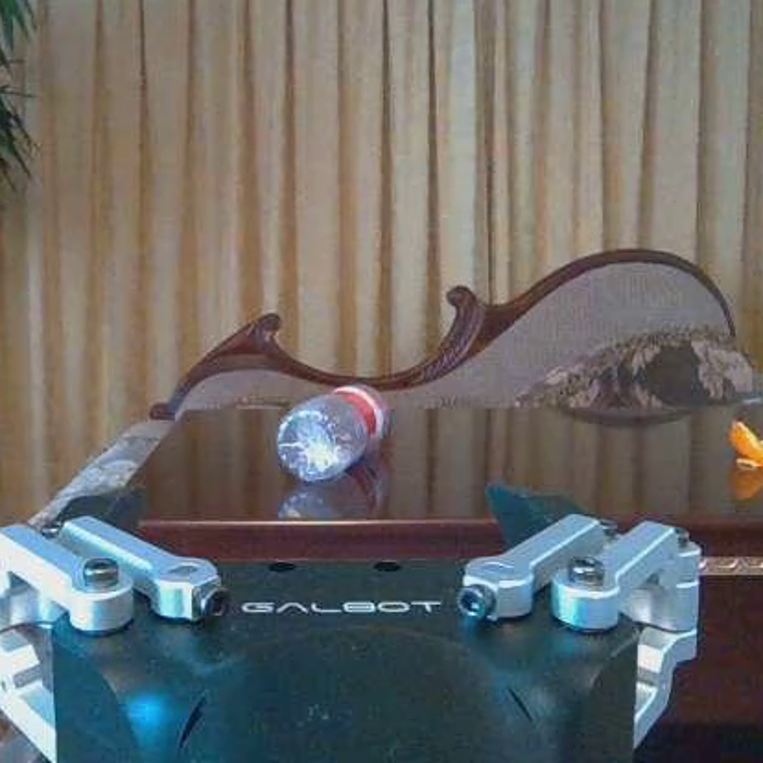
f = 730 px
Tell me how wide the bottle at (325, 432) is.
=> ~6.1 cm
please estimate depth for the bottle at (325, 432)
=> ~57.6 cm
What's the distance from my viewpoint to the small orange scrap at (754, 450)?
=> ~62.6 cm
